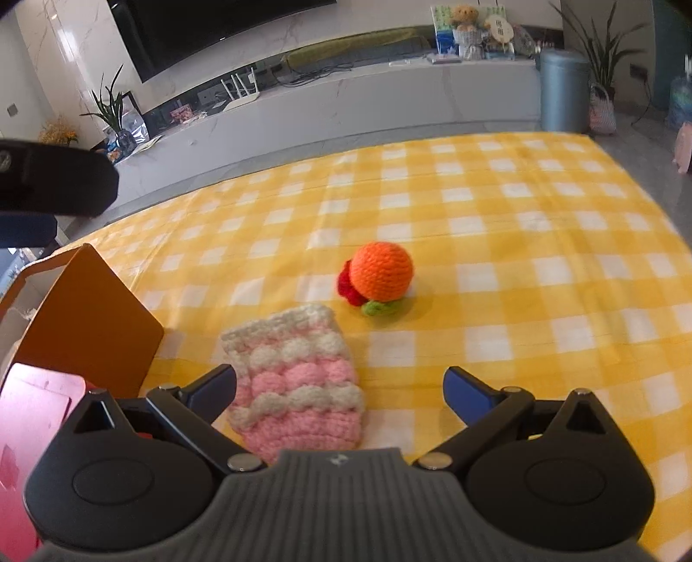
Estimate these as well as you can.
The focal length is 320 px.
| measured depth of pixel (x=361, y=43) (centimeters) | 123.2 |
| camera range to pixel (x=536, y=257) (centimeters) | 20.6 |
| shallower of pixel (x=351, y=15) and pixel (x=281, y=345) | pixel (x=281, y=345) |
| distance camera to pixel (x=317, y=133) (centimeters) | 139.9 |
